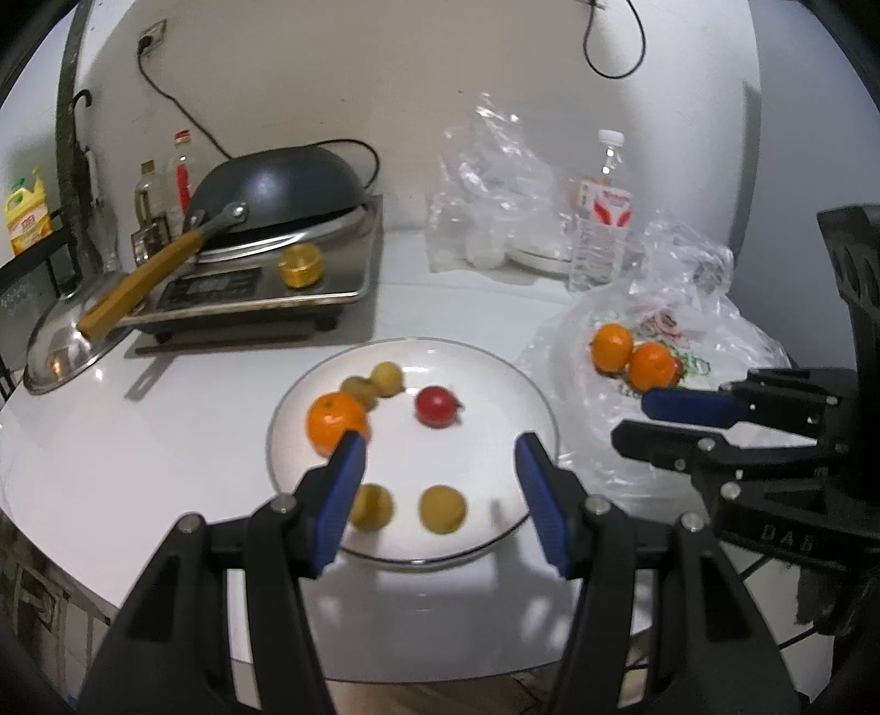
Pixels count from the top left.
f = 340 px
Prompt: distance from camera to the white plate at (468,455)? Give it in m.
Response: 0.208 m

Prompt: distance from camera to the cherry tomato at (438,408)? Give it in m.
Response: 0.216 m

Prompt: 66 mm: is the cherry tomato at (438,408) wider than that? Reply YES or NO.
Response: NO

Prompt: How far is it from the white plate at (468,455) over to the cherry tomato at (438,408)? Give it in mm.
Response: 36 mm

